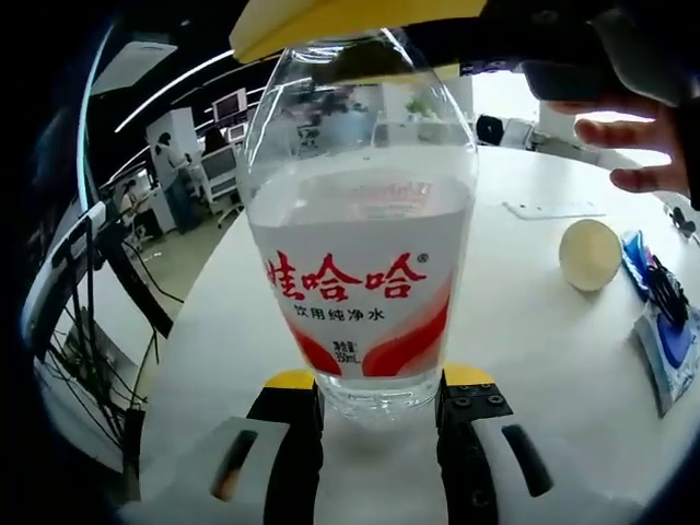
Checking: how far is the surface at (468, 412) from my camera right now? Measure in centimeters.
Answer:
Its depth is about 6.4 cm.
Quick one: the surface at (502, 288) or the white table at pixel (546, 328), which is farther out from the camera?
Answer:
The surface at (502, 288), it's more distant.
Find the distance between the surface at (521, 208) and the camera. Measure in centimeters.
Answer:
It's 29.8 cm away.
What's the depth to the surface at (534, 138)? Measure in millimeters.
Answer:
Estimated at 2003 mm.
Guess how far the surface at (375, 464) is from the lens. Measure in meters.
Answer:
Close to 0.090 m.
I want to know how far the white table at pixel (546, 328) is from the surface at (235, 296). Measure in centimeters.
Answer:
I'd say 28.2 cm.
